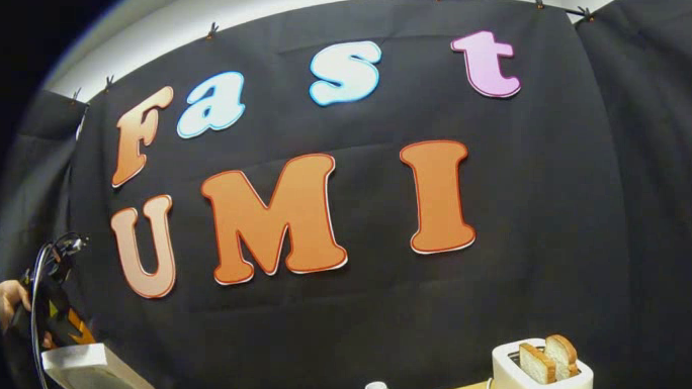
Does the surface at <413, 349> fall at a range of less than 0.4 m from the camera? Reply YES or NO.
=> NO
What's the front-to-back distance from the surface at <465, 276> to the surface at <521, 25>, relative to the camera (m)? Just the number.
=> 0.127
The surface at <529, 82>: more than 1.2 m from the lens or not? Reply YES or NO.
=> NO
I want the one farther from the camera, the surface at <592, 89> or the surface at <665, 341>.
=> surface at <592, 89>
How much distance separates the camera from the surface at <652, 341> (m)? Just the number.
=> 0.462
